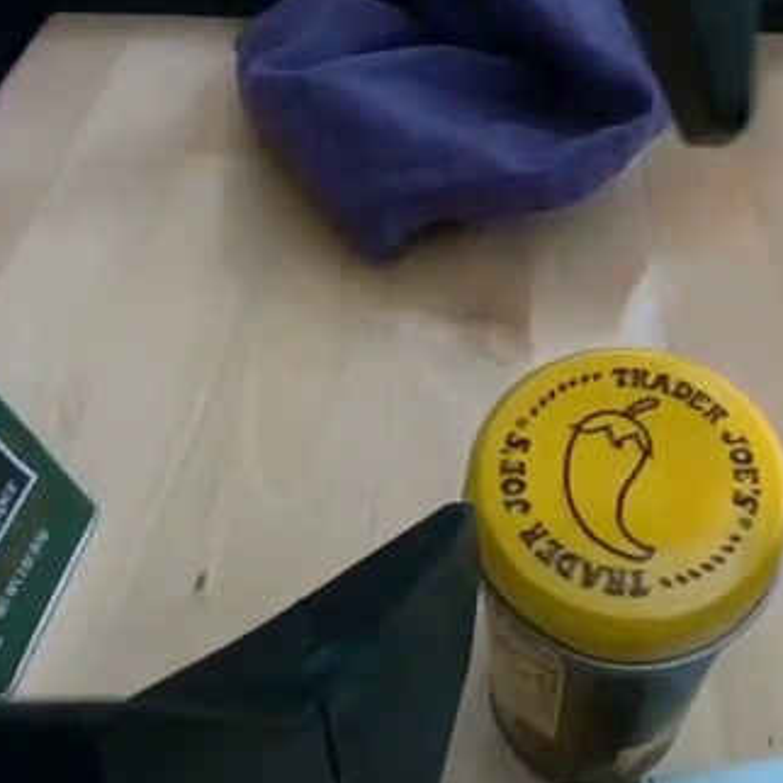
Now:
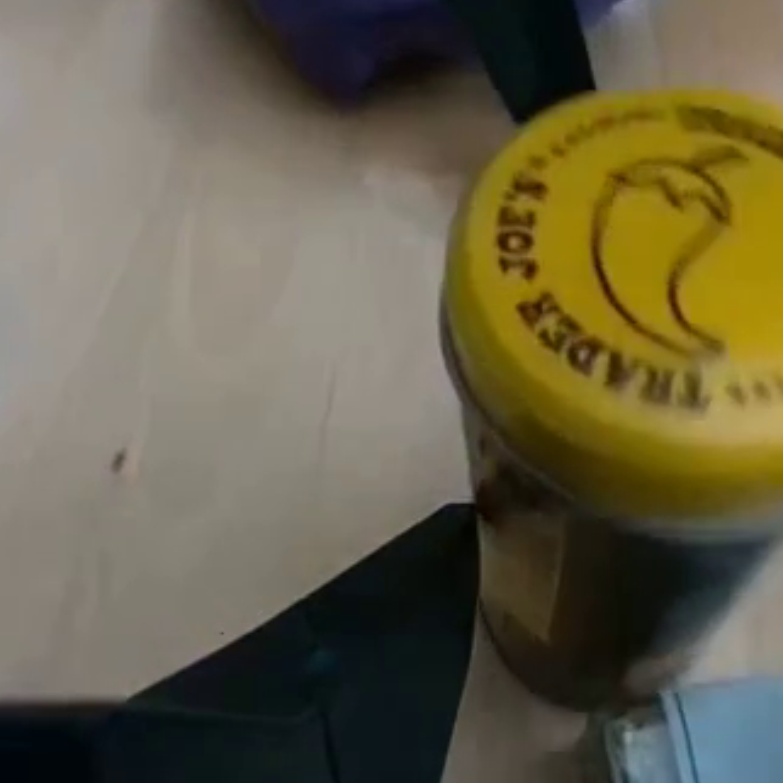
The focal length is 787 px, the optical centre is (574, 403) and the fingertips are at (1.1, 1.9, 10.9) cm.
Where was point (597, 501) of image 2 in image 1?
[582, 653]
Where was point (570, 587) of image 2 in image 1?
[568, 707]
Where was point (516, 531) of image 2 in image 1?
[527, 665]
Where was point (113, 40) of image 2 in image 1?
[189, 204]
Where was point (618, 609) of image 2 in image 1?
[601, 720]
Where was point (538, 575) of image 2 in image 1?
[544, 695]
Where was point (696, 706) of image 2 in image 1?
out of view
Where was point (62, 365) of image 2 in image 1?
[153, 498]
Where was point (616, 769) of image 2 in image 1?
out of view
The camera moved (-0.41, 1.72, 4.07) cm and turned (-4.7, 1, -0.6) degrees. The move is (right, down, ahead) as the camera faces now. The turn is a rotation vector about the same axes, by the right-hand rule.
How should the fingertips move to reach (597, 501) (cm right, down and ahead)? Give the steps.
Same point in image 1: (582, 653)
Lens distortion: small
Corrected for the turn = (582, 653) rotated by (4.7, -1, 0.6) degrees = (566, 584)
Shift in y = 584 − 501 = 83 px
Pixels from centre = 584 − 403 = 181 px
Depth = (focal length × move down − pixels from centre × move ahead) / shift = (787 × 1.72 − 181 × 4.07) / 83 = (1353.64 − 736.67) / 83 = 616.97 / 83 = 7.4 cm
Right of the camera = (x − centre x) × depth / focal length = (597 − 574) × 7.4 / 787 = 0.2 cm
Down from the camera = (y − centre y) × depth / focal length = (501 − 403) × 7.4 / 787 = 0.9 cm
Offset = (right, down, depth) − fingertips = (0.2, 0.9, 7.4) − (1.1, 1.9, 10.9) = (-0.9, -1.0, -3.5) cm
Is that point where the fingertips would close? no
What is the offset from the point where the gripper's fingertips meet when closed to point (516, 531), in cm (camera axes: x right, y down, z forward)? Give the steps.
Same point in image 1: (527, 665)
Lens distortion: small
Corrected for the turn = (527, 665) rotated by (4.7, -1, 0.6) degrees = (512, 595)
Shift in y = 595 − 531 = 64 px
Pixels from centre = 595 − 403 = 192 px
Depth = (focal length × move down − pixels from centre × move ahead) / shift = (787 × 1.72 − 192 × 4.07) / 64 = (1353.64 − 781.44) / 64 = 572.2 / 64 = 8.9 cm
Right of the camera = (x − centre x) × depth / focal length = (516 − 574) × 8.9 / 787 = -0.7 cm
Down from the camera = (y − centre y) × depth / focal length = (531 − 403) × 8.9 / 787 = 1.4 cm
Offset = (right, down, depth) − fingertips = (-0.7, 1.4, 8.9) − (1.1, 1.9, 10.9) = (-1.8, -0.5, -2.0) cm
Is that point where the fingertips would close? maybe
